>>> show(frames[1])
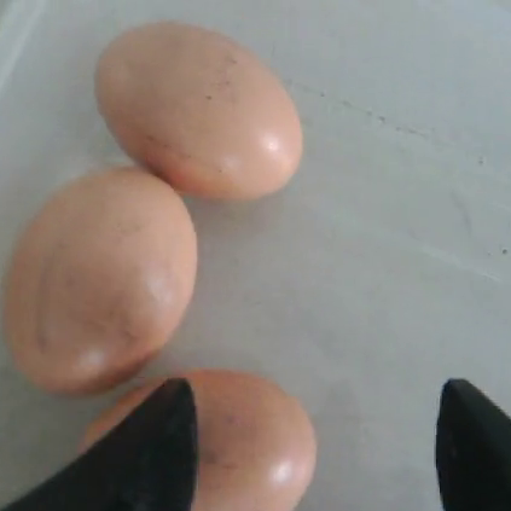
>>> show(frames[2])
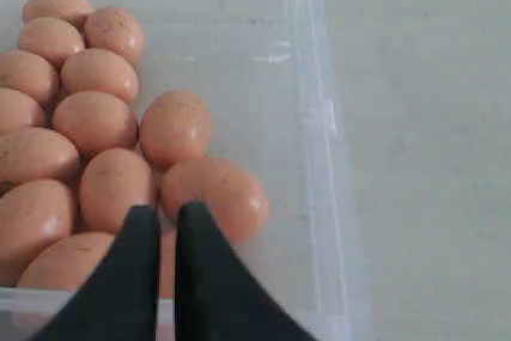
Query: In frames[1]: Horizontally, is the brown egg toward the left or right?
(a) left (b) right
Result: a
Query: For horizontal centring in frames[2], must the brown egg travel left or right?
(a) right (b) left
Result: a
